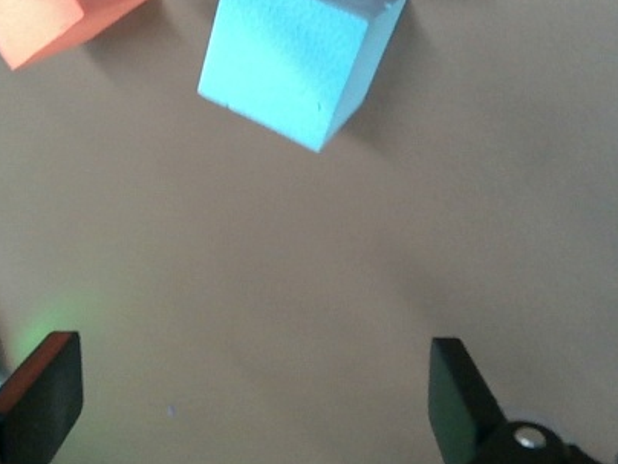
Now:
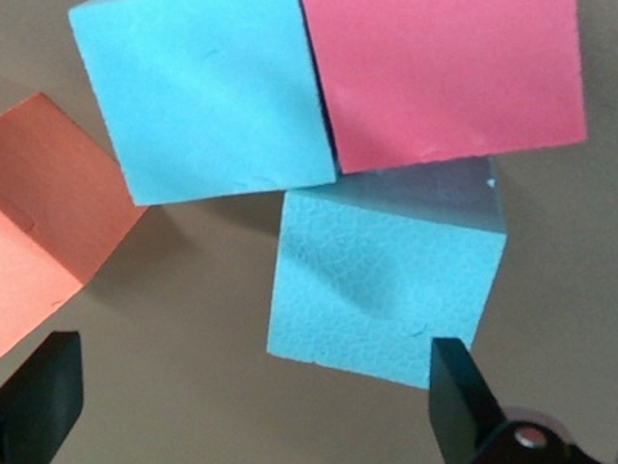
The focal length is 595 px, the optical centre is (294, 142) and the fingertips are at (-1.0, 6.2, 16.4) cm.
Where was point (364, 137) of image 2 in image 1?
out of view
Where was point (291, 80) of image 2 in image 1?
out of view
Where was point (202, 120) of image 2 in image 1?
out of view
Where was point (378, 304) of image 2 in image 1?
[278, 62]
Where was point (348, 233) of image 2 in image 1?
[265, 1]
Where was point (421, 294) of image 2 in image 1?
[306, 59]
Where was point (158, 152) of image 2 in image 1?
out of view
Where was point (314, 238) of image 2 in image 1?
[242, 1]
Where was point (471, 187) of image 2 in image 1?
[369, 1]
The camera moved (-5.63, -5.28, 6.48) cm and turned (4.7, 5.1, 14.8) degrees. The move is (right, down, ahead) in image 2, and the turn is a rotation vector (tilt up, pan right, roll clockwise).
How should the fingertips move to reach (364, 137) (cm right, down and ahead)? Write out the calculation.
Same point in image 1: out of view, so can't triangulate
Estimated depth ≈ 15.2 cm
Right of the camera = (x − centre x) × depth / focal length = (364 − 294) × 15.2 / 595 = 1.8 cm
Down from the camera = (y − centre y) × depth / focal length = (137 − 142) × 15.2 / 595 = -0.1 cm
Offset = (right, down, depth) − fingertips = (1.8, -0.1, 15.2) − (-1.0, 6.2, 16.4) = (2.8, -6.3, -1.2) cm
If I closed now, would that point be between the fingertips? no
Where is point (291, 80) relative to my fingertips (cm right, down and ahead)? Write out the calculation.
Same point in image 1: out of view, so can't triangulate
Estimated depth ≈ 15.0 cm
Right of the camera = (x − centre x) × depth / focal length = (291 − 294) × 15.0 / 595 = -0.1 cm
Down from the camera = (y − centre y) × depth / focal length = (80 − 142) × 15.0 / 595 = -1.6 cm
Offset = (right, down, depth) − fingertips = (-0.1, -1.6, 15.0) − (-1.0, 6.2, 16.4) = (0.9, -7.8, -1.4) cm
If I closed now, would that point be between the fingertips? no
